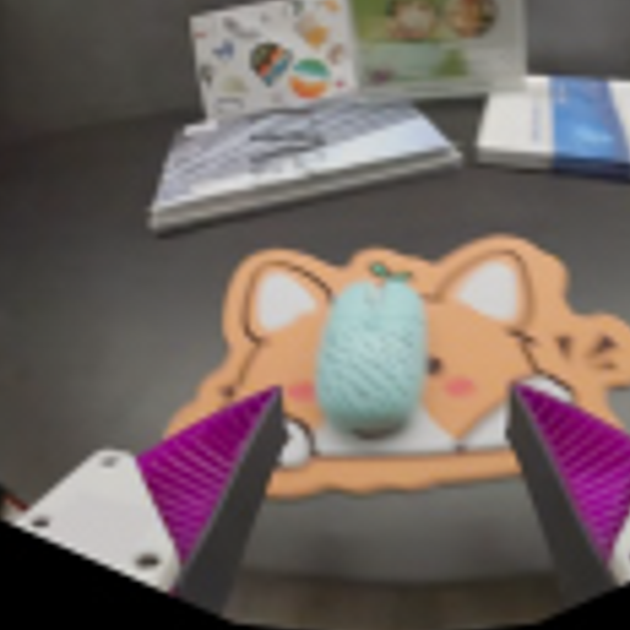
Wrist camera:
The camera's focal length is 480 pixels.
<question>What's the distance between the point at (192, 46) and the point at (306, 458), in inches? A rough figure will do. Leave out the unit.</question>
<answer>24</answer>
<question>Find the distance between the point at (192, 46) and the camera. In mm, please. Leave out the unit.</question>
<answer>593</answer>
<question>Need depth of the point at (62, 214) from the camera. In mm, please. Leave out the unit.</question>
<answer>494</answer>
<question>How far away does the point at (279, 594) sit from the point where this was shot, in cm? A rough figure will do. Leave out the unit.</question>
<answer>97</answer>
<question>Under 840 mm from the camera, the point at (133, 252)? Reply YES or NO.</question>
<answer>YES</answer>
